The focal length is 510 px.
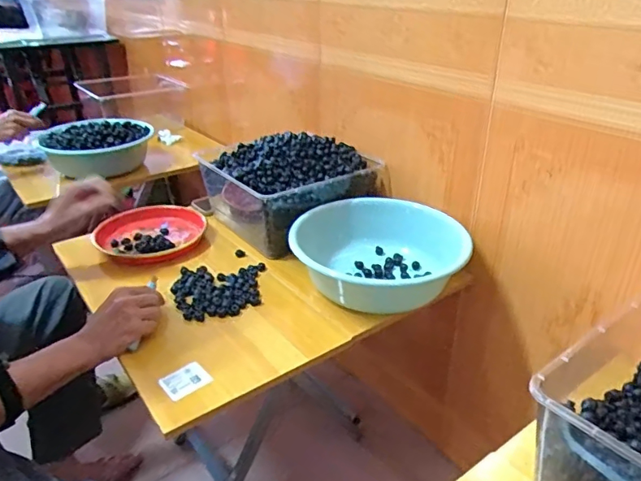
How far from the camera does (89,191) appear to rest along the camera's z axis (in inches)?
35.94

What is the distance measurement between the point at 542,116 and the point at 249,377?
0.564 m

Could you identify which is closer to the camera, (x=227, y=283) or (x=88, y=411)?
(x=227, y=283)

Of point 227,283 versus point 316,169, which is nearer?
point 227,283

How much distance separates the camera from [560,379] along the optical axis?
0.792 meters

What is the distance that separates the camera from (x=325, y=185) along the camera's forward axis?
982 millimetres

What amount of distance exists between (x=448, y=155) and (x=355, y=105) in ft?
0.890

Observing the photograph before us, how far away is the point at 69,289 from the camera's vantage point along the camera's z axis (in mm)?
1108

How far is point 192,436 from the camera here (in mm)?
1193

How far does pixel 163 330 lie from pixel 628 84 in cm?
73.6

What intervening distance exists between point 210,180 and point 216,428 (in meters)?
0.590

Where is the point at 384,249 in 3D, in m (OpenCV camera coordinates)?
(0.123, 0.018, 0.979)

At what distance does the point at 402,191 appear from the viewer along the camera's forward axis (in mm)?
1087

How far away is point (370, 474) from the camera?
1.178 m

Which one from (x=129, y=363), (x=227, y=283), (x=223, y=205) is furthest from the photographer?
(x=223, y=205)

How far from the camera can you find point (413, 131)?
3.212ft

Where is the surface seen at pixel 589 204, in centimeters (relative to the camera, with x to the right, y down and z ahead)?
(38.3, -5.1, 72.5)

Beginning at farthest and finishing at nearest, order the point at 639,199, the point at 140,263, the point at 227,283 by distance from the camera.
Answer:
the point at 140,263 → the point at 227,283 → the point at 639,199

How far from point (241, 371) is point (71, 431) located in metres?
0.756

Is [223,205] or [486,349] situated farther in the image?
[223,205]

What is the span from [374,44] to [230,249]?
0.517 meters

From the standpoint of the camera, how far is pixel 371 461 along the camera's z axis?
1.186 m

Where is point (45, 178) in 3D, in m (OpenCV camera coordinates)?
(-0.822, -0.185, 1.522)
